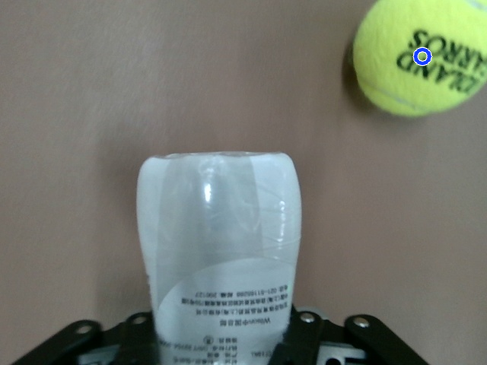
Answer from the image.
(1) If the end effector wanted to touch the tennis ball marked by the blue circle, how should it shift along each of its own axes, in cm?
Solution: right 9.2 cm / up 12.1 cm / back 1.7 cm
